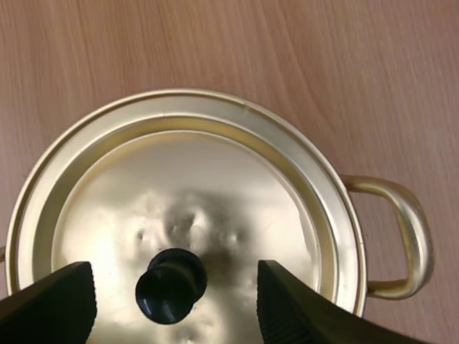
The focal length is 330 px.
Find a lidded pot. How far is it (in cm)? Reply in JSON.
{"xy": [405, 233], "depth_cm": 12.3}
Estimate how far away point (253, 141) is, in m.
0.15
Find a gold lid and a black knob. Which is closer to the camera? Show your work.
Gold lid: pixel (189, 183), depth ≈ 16.0 cm
Black knob: pixel (172, 285), depth ≈ 12.5 cm
Comparison: 12.5 < 16.0
Closer to the camera: black knob
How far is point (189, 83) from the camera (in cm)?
22.3
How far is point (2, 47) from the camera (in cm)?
23.9
